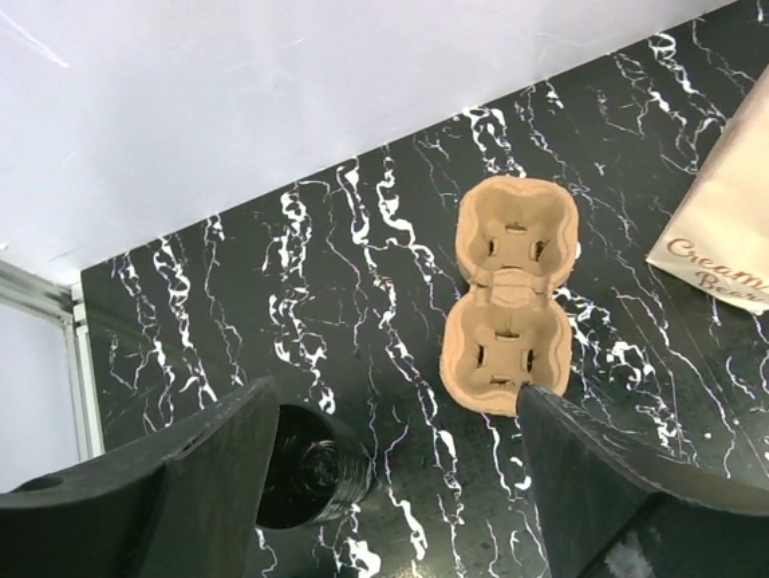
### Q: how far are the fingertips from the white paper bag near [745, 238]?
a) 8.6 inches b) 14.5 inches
b

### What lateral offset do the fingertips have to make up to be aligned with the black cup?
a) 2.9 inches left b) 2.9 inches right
a

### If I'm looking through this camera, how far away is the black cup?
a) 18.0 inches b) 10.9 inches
a

